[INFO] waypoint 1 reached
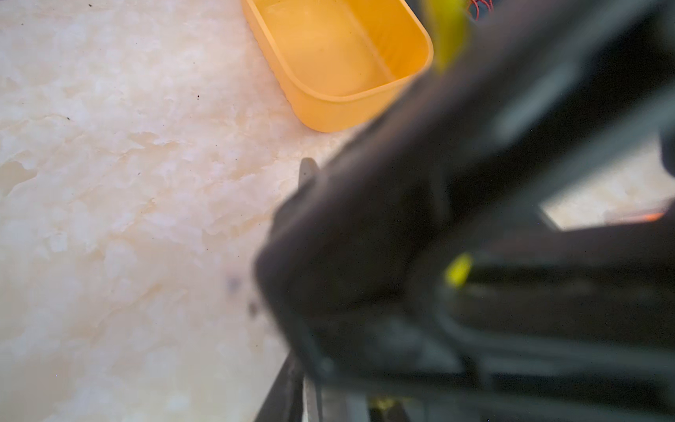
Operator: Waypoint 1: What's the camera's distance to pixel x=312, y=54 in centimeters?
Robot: 33.3
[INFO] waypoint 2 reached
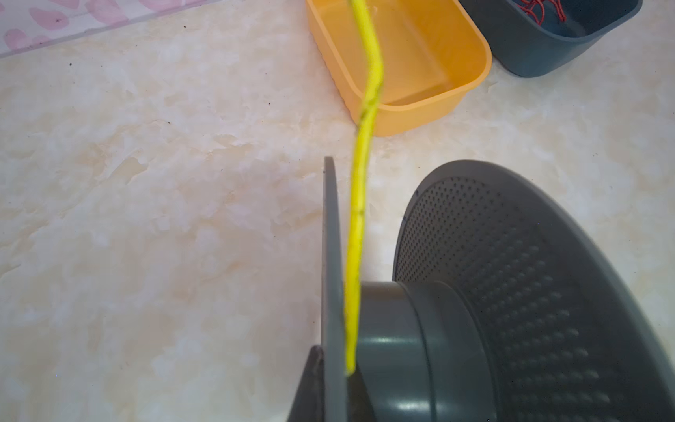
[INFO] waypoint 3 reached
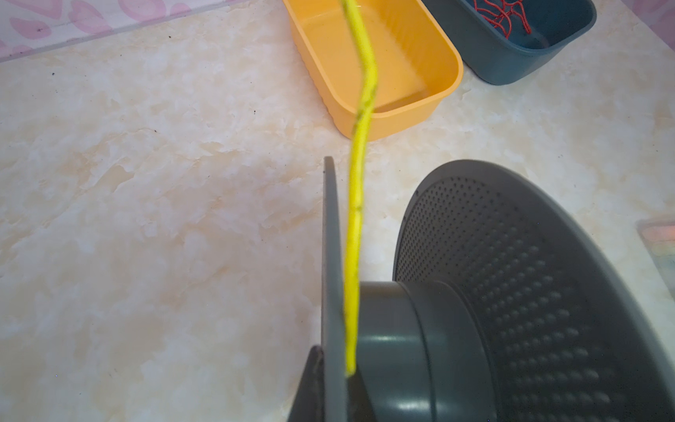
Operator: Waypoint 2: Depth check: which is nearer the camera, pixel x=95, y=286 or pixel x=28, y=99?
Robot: pixel x=95, y=286
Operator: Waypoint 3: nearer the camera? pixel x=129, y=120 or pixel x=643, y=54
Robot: pixel x=129, y=120
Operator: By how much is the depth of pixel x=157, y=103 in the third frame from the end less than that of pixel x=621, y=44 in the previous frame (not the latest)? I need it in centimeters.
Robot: 11.5
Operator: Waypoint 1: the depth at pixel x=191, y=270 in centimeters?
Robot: 23.4
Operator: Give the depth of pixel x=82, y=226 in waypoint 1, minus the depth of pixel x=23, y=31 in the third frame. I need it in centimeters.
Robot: -12.3
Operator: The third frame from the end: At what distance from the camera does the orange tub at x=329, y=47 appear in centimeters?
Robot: 34.1
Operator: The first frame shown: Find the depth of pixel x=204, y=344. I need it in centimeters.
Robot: 21.8
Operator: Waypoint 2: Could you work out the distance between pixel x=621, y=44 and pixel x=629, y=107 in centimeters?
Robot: 10.7
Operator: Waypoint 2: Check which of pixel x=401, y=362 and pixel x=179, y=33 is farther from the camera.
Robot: pixel x=179, y=33
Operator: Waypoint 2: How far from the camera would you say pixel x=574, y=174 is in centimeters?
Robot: 32.5
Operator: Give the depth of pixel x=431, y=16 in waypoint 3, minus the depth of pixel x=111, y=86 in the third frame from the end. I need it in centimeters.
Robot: 5.5
